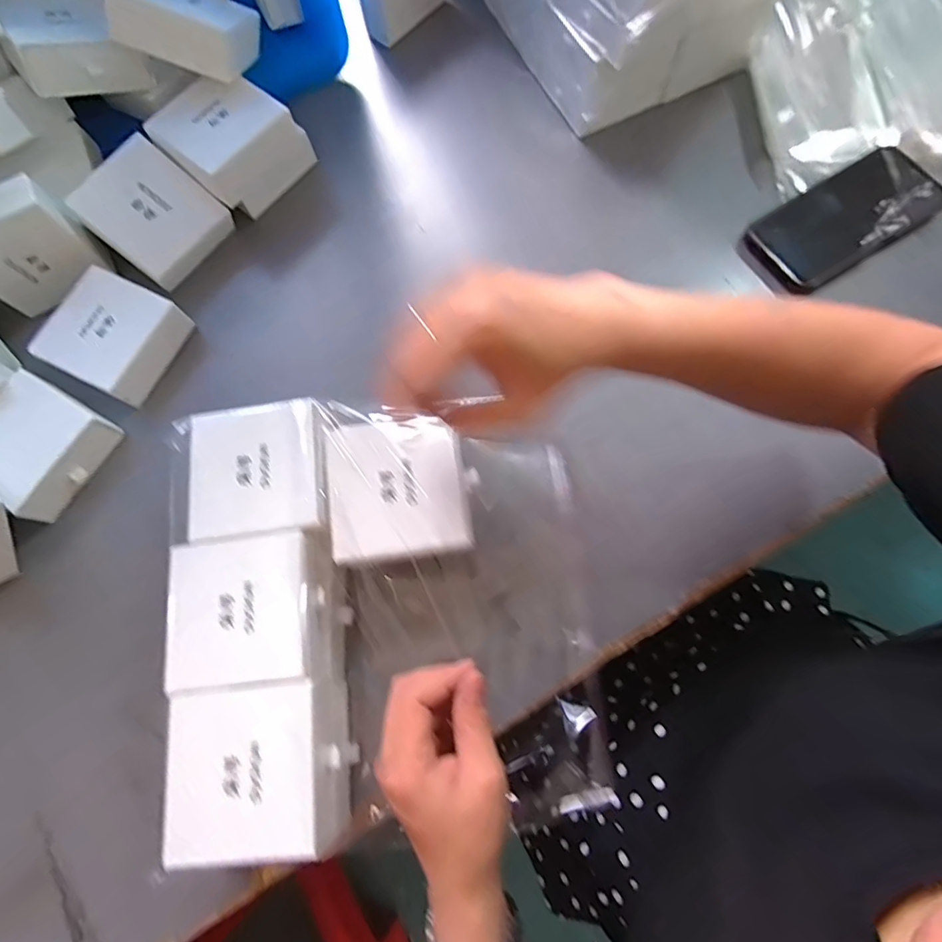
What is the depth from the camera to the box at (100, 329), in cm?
44.3
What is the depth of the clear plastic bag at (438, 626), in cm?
35.5
